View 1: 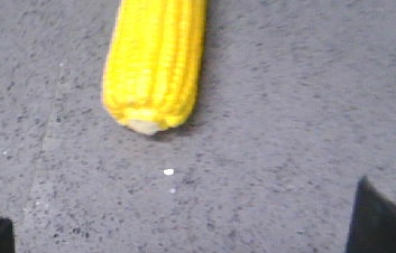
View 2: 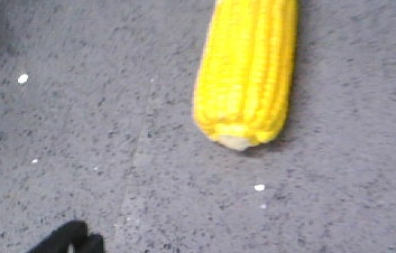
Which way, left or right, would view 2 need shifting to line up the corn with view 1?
left
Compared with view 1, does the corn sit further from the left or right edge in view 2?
left
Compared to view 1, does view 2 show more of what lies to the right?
no
